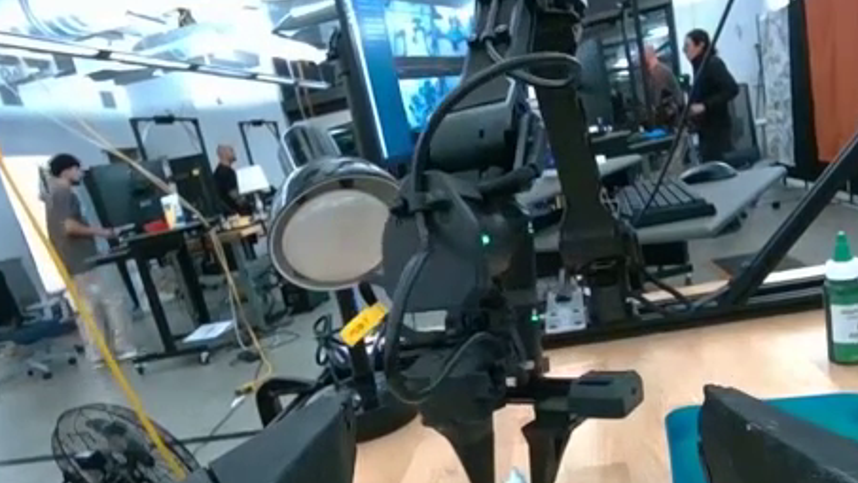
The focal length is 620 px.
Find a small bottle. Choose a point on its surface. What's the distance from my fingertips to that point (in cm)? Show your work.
Where the fingertips would meet: at (522, 405), depth: about 11.0 cm
Small bottle: at (845, 290), depth: about 54.8 cm
Forward = object depth - fingertip depth = 54.8 - 11.0 = 43.8 cm
Right of the fingertips: about 33.2 cm
Down from the fingertips: about -2.5 cm
Distance = sqrt(forward^2 + right^2 + down^2) = sqrt(43.8^2 + 33.2^2 + (-2.5)^2) = 55.0 cm
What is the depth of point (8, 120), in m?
4.51
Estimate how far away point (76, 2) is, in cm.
413.1
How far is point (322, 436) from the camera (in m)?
0.09
